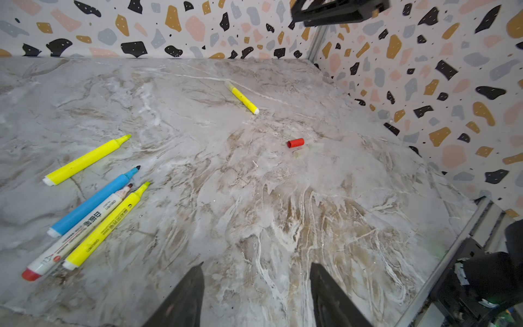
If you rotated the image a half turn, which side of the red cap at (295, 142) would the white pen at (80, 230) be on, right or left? right
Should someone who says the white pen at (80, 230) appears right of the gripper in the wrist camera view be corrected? yes
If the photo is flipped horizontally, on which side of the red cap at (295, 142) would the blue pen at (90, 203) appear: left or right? right
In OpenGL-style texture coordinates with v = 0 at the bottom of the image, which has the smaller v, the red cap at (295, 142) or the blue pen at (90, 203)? the blue pen
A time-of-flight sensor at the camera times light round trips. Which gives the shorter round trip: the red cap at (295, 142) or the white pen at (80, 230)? the white pen
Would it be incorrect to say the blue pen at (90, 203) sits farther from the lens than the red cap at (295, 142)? yes
